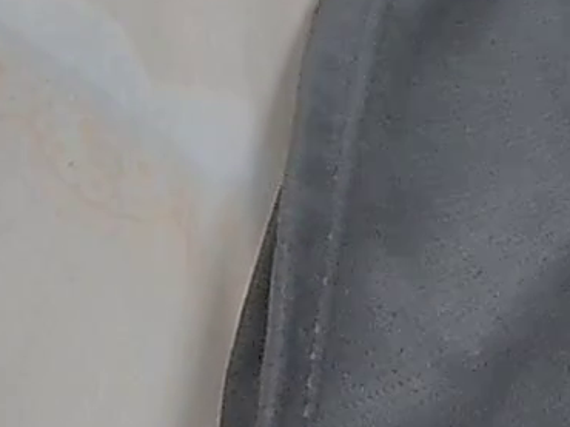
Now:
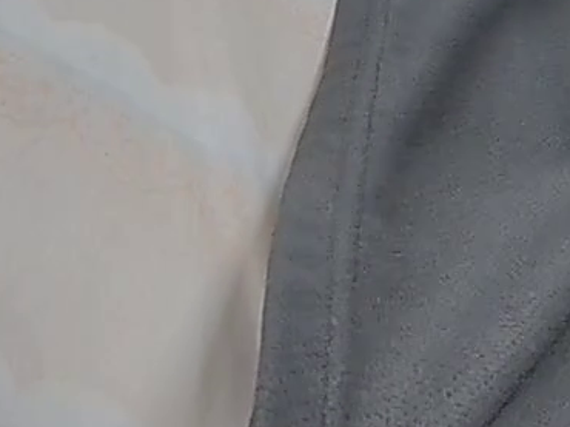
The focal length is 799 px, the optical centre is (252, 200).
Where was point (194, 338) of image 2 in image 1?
[165, 415]
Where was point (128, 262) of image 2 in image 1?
[85, 308]
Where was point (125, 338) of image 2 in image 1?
[73, 410]
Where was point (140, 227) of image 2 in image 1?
[106, 261]
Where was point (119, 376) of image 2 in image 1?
out of view
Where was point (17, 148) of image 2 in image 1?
out of view
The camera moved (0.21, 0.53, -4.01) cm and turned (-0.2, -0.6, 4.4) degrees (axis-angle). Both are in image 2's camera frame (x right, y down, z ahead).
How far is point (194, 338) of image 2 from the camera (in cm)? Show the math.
Match in image 1: (165, 415)
Lens distortion: small
Corrected for the turn = (165, 415) rotated by (0.2, 0.6, -4.4) degrees = (190, 418)
Disparity in y = 418 - 338 = 80 px
Pixels from centre = 418 - 200 = 218 px
Depth = (focal length * move down - pixels from centre * move ahead) / disparity = (799 * 0.53 - 218 * (-4.01)) / 80 = (423.47 - (-874.18)) / 80 = 1297.65 / 80 = 16.2 cm
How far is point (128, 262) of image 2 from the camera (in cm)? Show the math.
Match in image 1: (85, 308)
Lens distortion: small
Corrected for the turn = (85, 308) rotated by (0.2, 0.6, -4.4) degrees = (102, 317)
Disparity in y = 317 - 262 = 55 px
Pixels from centre = 317 - 200 = 117 px
Depth = (focal length * move down - pixels from centre * move ahead) / disparity = (799 * 0.53 - 117 * (-4.01)) / 55 = (423.47 - (-469.17)) / 55 = 892.64 / 55 = 16.2 cm
